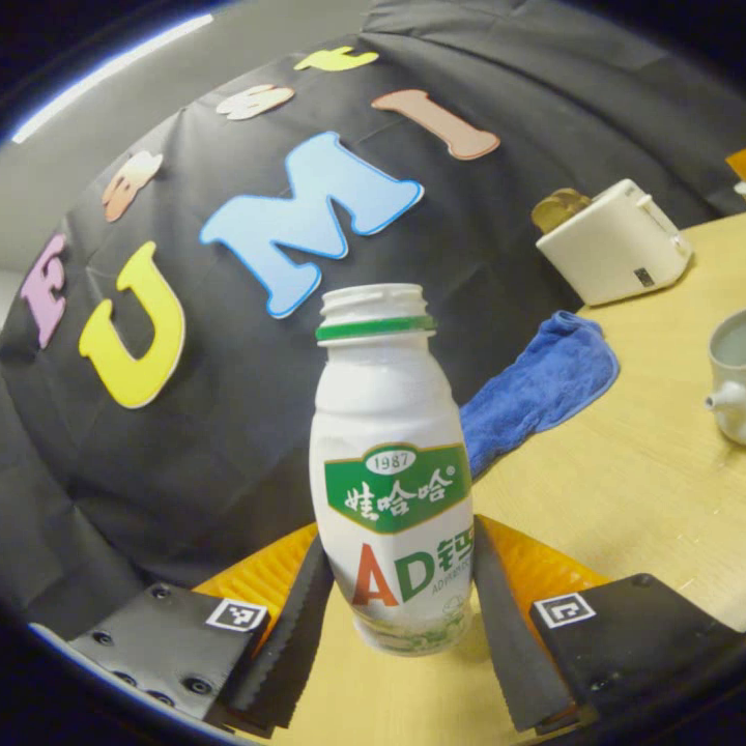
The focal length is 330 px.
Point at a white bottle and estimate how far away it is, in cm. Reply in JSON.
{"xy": [390, 467], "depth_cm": 8.9}
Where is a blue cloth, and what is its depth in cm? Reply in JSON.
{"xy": [561, 374], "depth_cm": 40.9}
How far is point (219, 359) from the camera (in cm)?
59.1
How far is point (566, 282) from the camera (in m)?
0.564
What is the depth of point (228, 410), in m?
0.604
